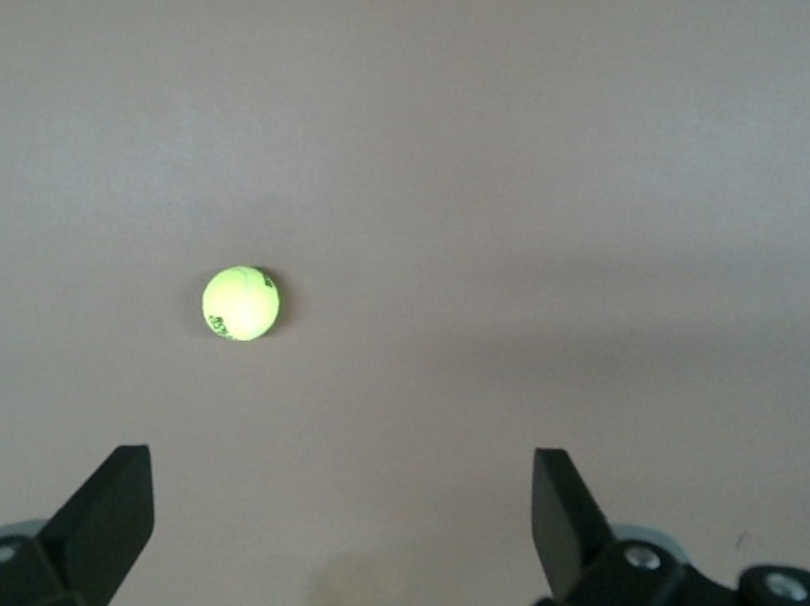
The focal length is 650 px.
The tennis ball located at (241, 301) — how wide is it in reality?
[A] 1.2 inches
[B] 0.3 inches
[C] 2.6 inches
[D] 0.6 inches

[C]

